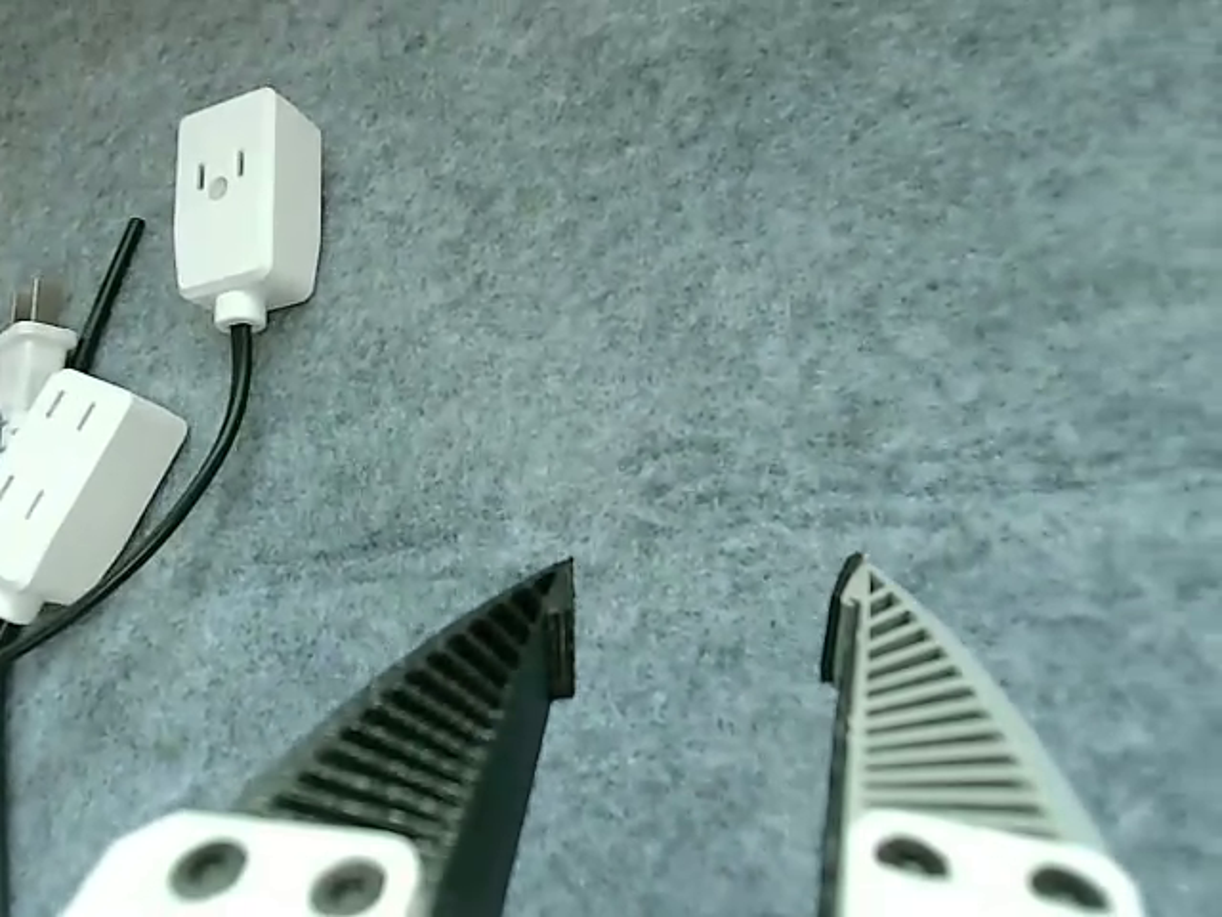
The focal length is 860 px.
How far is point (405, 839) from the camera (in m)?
0.078
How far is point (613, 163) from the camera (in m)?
0.190
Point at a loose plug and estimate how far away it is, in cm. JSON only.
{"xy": [29, 346], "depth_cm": 21.5}
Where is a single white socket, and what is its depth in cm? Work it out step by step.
Pixel: (247, 193)
Endpoints: (248, 92), (248, 323)
Size in the image = 323 - 92 = 231 px
Actual size ~ 5.6 cm
Distance = focal length * actual size / size in the image = 860 * 5.6 / 231 = 20.8 cm
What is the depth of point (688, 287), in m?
0.174
